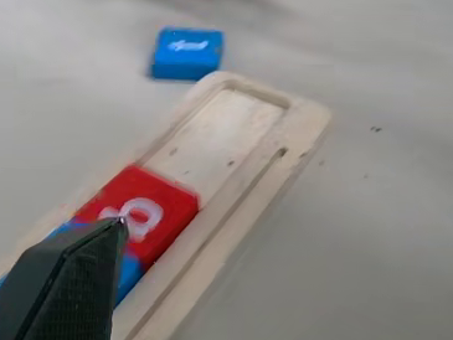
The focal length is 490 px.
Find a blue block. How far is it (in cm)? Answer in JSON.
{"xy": [186, 53], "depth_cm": 21.8}
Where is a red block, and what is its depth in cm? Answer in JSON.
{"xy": [156, 209], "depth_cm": 15.7}
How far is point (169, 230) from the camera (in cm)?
15.1
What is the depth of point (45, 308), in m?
0.065
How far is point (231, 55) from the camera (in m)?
0.233
